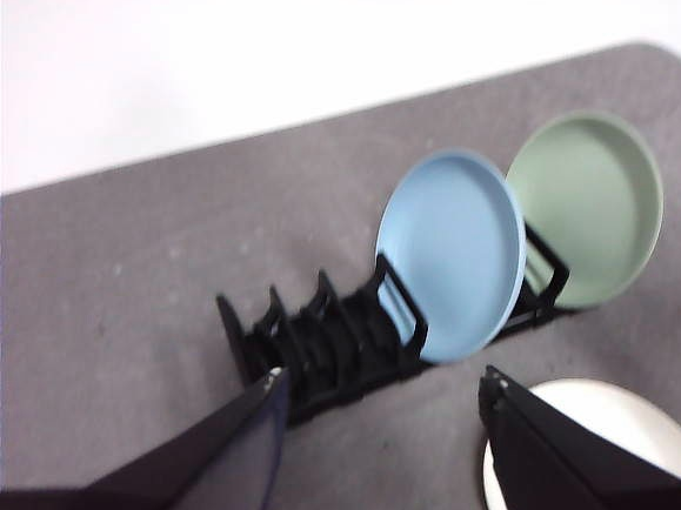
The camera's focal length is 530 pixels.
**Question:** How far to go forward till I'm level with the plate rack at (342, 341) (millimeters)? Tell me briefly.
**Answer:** That'd be 379 millimeters.

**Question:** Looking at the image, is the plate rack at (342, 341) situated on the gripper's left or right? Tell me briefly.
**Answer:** Left, I think.

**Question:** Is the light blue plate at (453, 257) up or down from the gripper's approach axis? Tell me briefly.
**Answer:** Move down.

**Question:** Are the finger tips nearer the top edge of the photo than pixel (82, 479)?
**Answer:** Yes.

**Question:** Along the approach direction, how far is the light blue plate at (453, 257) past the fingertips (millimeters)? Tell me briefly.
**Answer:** Close to 399 millimeters.

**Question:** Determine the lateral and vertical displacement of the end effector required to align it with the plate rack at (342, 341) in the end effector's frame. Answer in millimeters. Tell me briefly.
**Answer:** Move 44 millimeters left and 183 millimeters down.

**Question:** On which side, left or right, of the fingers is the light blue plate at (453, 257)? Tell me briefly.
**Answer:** Going by the photo, right.

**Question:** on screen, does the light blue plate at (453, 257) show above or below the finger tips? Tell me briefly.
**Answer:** In the photo, the light blue plate at (453, 257) is above the finger tips.

